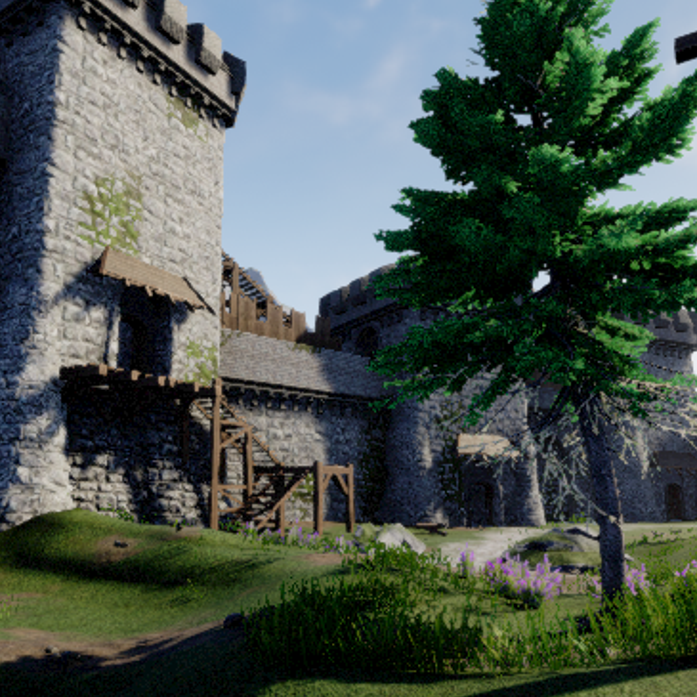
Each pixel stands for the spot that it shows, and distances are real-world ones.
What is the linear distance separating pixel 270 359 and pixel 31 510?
17.0 meters

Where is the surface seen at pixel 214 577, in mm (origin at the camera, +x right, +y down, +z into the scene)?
(-2971, 5006, 12956)

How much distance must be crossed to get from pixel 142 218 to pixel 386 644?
879 inches

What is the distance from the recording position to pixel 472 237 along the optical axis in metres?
8.24

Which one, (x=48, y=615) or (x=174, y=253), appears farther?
(x=174, y=253)

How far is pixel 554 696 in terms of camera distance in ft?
13.4

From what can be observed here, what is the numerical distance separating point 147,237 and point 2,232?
556 centimetres

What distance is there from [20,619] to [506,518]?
35251 millimetres

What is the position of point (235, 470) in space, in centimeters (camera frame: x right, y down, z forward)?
(-596, 632, 3089)

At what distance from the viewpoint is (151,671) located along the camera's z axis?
6.90m

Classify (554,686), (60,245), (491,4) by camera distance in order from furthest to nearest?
(60,245)
(491,4)
(554,686)

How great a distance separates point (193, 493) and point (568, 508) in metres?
35.0

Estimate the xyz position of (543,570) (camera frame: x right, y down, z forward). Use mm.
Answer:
(3332, 3909, 11208)

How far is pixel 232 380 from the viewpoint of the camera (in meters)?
31.1

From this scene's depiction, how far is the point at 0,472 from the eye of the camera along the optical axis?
1756 cm

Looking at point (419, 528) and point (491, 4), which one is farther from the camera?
point (419, 528)

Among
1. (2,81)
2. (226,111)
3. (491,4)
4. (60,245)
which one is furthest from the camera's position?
(226,111)

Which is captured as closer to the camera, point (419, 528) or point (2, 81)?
point (2, 81)

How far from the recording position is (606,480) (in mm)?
9219

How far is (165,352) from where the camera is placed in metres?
24.8

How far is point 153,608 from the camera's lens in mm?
11891

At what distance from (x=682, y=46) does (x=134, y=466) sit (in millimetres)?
20832

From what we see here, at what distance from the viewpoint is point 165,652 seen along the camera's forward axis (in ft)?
25.8
